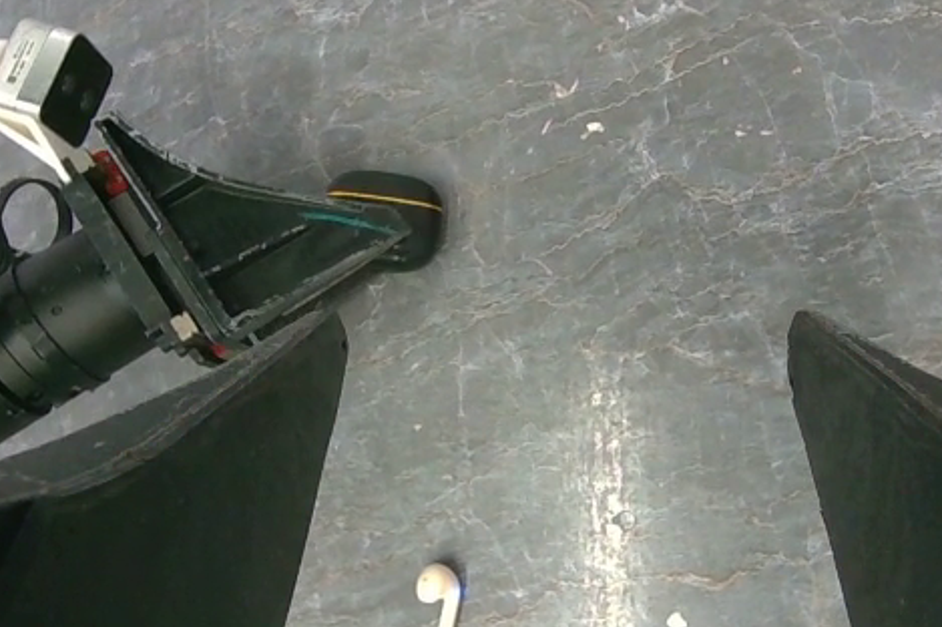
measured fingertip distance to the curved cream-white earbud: 8.8 inches
